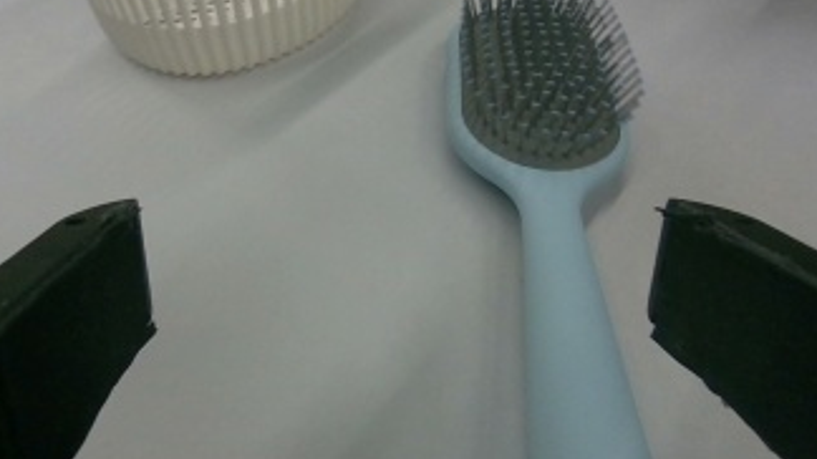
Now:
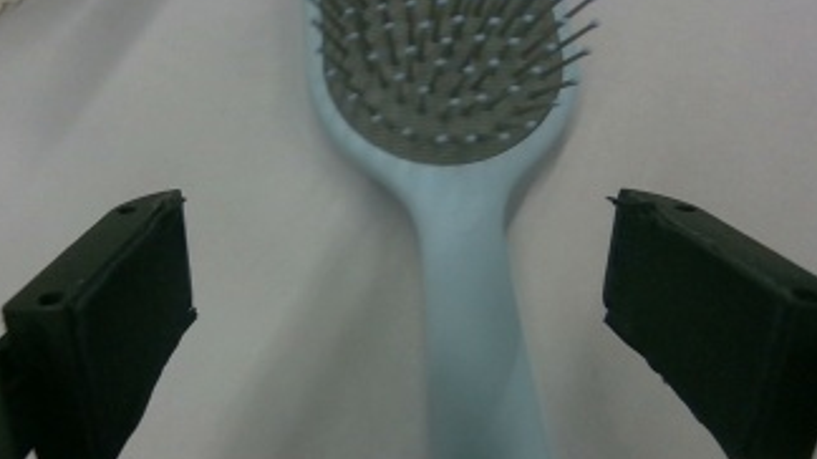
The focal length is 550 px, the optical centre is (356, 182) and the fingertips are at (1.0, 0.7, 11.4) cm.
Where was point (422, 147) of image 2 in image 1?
[526, 156]
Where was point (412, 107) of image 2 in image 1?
[520, 132]
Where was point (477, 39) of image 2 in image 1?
[566, 99]
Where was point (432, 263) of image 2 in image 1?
[531, 237]
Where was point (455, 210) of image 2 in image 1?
[548, 200]
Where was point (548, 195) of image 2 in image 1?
[610, 218]
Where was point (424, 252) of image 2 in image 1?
[524, 230]
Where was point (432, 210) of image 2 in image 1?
[531, 197]
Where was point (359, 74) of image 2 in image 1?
[488, 109]
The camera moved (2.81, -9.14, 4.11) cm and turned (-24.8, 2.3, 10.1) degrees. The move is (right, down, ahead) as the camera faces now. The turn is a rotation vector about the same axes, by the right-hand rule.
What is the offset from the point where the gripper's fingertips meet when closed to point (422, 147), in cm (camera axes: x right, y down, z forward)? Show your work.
In image 1: (526, 156)
Lens distortion: small
Corrected for the turn = (526, 156) rotated by (24.8, -2.3, -10.1) degrees = (493, -135)
Shift in y = -135 - 147 = -282 px
Pixels from centre = -135 - 182 = -317 px
Depth = (focal length * move down - pixels from centre * move ahead) / shift = (550 * (-9.14) - (-317) * 4.11) / (-282) = (-5027 - (-1302.87)) / (-282) = -3724.13 / (-282) = 13.2 cm
Right of the camera = (x - centre x) * depth / focal length = (422 - 356) * 13.2 / 550 = 1.6 cm
Down from the camera = (y - centre y) * depth / focal length = (147 - 182) * 13.2 / 550 = -0.8 cm
From the fingertips = (right, down, depth) - fingertips = (1.6, -0.8, 13.2) - (1.0, 0.7, 11.4) = (0.6, -1.5, 1.8) cm
Between the fingers? no
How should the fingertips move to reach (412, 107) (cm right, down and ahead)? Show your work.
In image 1: (520, 132)
Lens distortion: small
Corrected for the turn = (520, 132) rotated by (24.8, -2.3, -10.1) degrees = (484, -165)
Shift in y = -165 - 107 = -272 px
Pixels from centre = -165 - 182 = -347 px
Depth = (focal length * move down - pixels from centre * move ahead) / shift = (550 * (-9.14) - (-347) * 4.11) / (-272) = (-5027 - (-1426.17)) / (-272) = -3600.83 / (-272) = 13.2 cm
Right of the camera = (x - centre x) * depth / focal length = (412 - 356) * 13.2 / 550 = 1.3 cm
Down from the camera = (y - centre y) * depth / focal length = (107 - 182) * 13.2 / 550 = -1.8 cm
From the fingertips = (right, down, depth) - fingertips = (1.3, -1.8, 13.2) - (1.0, 0.7, 11.4) = (0.3, -2.5, 1.8) cm
Between the fingers? no
